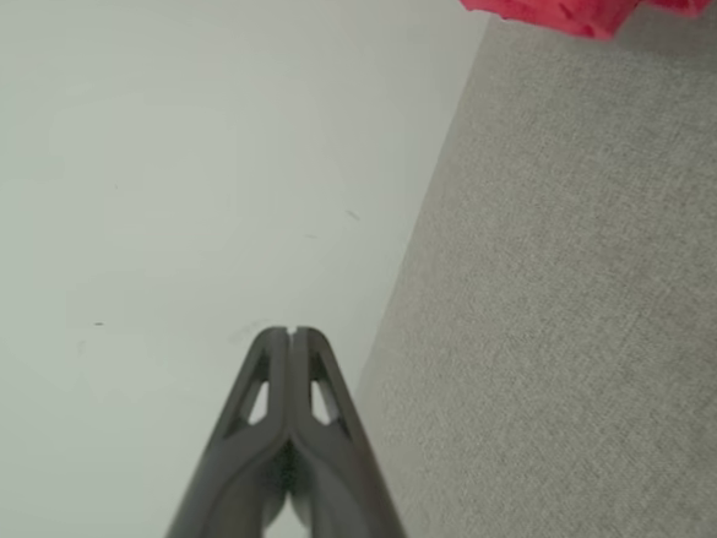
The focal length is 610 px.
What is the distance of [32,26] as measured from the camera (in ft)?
1.74

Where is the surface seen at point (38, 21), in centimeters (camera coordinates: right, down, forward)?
(-29.4, -22.7, 53.0)

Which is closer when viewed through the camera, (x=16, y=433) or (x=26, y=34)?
(x=26, y=34)

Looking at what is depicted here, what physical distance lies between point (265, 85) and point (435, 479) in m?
0.42

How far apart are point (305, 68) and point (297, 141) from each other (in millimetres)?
69

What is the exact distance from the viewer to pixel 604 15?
0.501 ft

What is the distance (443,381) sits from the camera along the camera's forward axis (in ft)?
1.01

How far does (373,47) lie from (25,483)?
677mm

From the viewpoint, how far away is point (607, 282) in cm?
20.8

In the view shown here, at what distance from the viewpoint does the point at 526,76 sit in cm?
30.3

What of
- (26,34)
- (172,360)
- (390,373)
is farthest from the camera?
(172,360)

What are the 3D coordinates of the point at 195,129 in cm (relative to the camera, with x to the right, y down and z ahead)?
(-16.3, -13.7, 58.2)

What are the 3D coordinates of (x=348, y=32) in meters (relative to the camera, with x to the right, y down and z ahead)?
(-0.013, -0.217, 0.566)

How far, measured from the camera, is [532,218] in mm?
262

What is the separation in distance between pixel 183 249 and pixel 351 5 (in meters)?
0.29

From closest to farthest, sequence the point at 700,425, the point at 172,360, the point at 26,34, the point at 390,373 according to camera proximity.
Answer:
the point at 700,425 → the point at 390,373 → the point at 26,34 → the point at 172,360

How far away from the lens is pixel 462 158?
14.33 inches

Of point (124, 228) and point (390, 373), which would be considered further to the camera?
point (124, 228)

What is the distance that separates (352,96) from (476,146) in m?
0.27

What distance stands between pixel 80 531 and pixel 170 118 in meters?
0.57

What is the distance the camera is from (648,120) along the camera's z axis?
20.9 centimetres

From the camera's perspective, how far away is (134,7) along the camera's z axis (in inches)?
21.09
